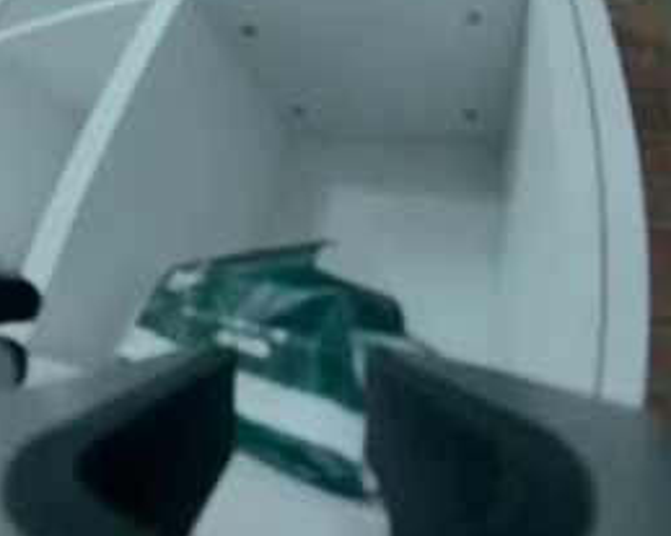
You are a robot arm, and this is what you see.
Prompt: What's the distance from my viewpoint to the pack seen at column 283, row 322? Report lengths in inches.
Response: 7.3 inches.

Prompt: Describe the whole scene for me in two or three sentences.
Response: A gripper with two dark jaws is at a crinkled green and white packet. Behind it is an empty white compartment with plain walls and a few small dark dots on one surface. A strip of brown surface shows along the right edge, and the picture is rather blurry.

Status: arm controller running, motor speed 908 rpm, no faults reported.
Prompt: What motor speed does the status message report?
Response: The reported motor speed is 908 rpm.

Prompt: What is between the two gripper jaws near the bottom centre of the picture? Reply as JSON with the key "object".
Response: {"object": "green and white packet"}

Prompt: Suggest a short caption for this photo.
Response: Gripper with a packet at a white compartment

